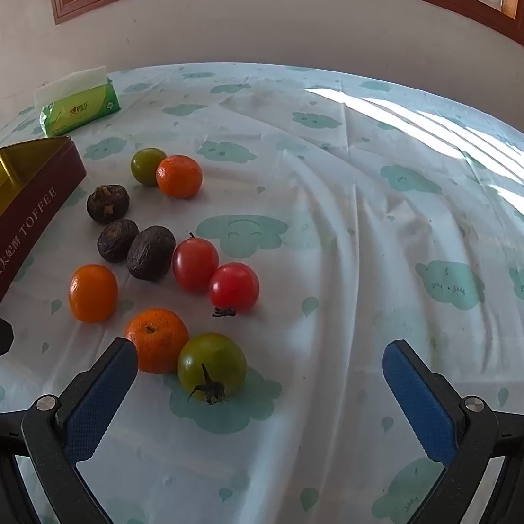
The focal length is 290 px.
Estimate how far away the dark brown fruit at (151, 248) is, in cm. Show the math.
Real size ≈ 3.8 cm
Opposite edges: (143, 280), (158, 225)
Size in the image = √((158 - 143)² + (280 - 225)²) = 57 px
Distance from the camera = focal length · real size / size in the image = 290 · 3.8 / 57 = 19.3 cm
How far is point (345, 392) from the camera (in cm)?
14.9
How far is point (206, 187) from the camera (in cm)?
26.0
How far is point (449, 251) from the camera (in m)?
0.210
